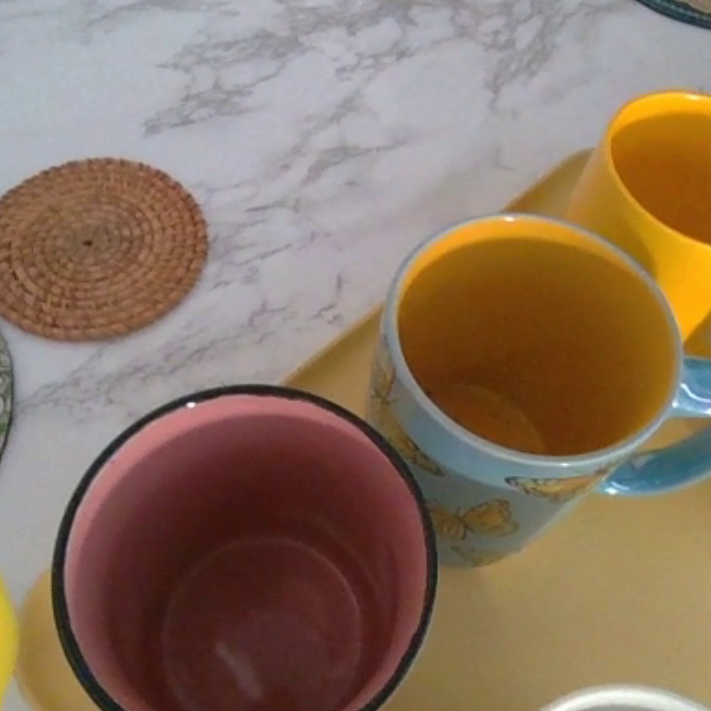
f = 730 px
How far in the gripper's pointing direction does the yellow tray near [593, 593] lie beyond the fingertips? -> 141 mm.
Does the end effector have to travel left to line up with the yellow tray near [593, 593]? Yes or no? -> No.
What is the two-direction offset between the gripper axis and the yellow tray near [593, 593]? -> Right 85 mm; down 139 mm.
